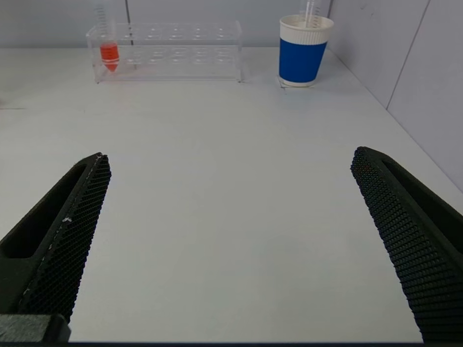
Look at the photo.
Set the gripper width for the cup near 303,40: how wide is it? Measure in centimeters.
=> 6.3 cm
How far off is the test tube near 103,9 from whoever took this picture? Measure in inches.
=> 24.3 in
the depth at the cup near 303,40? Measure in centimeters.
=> 44.9 cm
